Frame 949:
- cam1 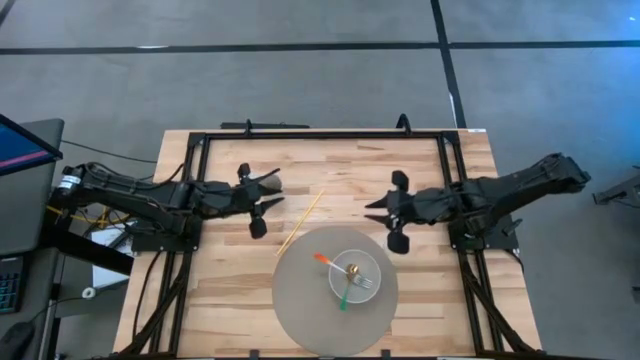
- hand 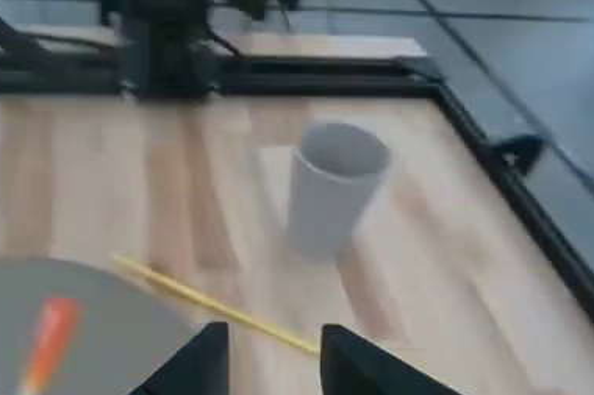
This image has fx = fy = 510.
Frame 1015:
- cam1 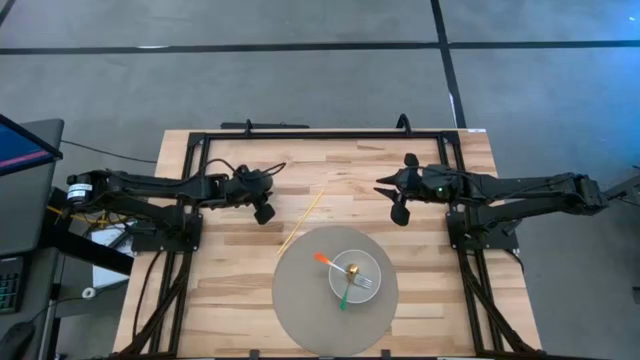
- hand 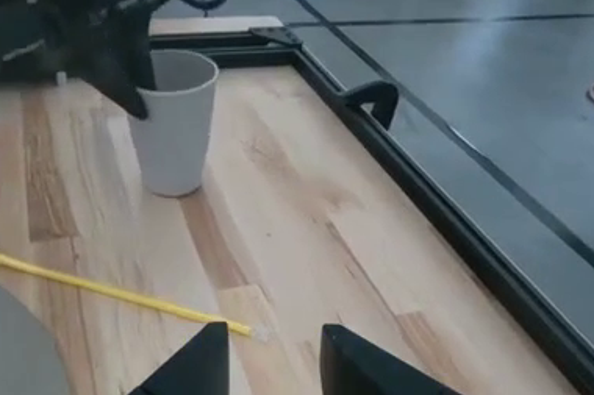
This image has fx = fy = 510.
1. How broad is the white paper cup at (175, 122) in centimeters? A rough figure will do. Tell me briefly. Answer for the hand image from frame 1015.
Something like 6 centimeters.
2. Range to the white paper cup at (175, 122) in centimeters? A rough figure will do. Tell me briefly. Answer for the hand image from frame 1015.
Around 41 centimeters.
